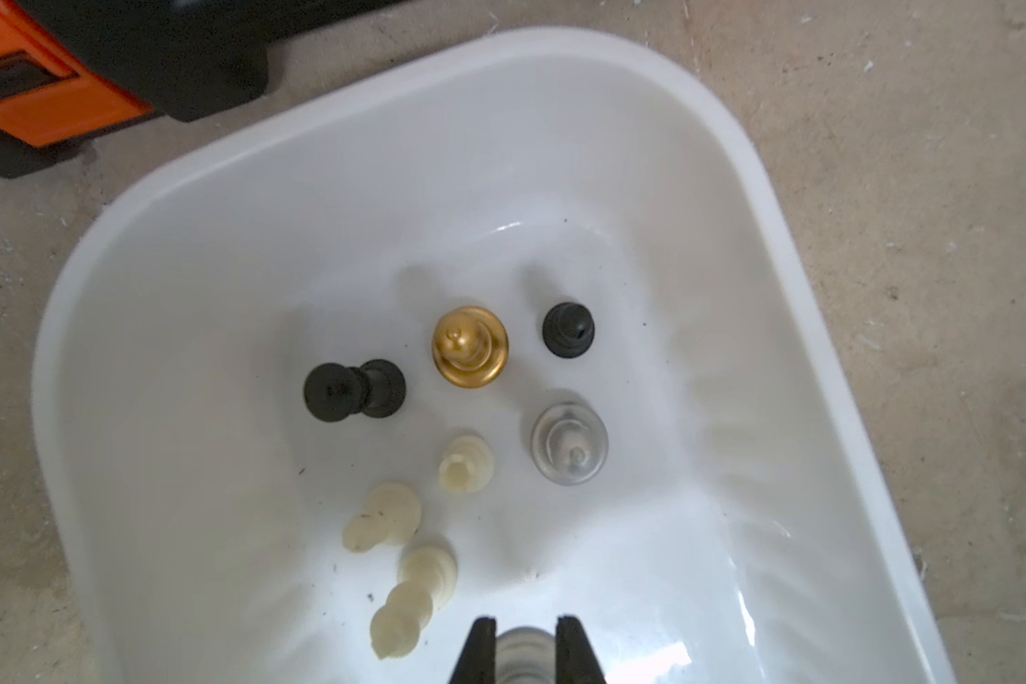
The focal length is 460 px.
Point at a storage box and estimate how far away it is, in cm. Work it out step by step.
Pixel: (769, 213)
Edge pixels: (94, 646), (846, 382)
Size in pixels = sqrt((846 - 94)^2 + (646 - 382)^2) = 797 px
Real size: about 16.3 cm
Distance = focal length * real size / size in pixels = 460 * 16.3 / 797 = 9.4 cm
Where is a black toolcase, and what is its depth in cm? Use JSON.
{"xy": [195, 54], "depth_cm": 13.3}
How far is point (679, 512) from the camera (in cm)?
15.7
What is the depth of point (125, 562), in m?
0.103
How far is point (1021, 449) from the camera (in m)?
0.158
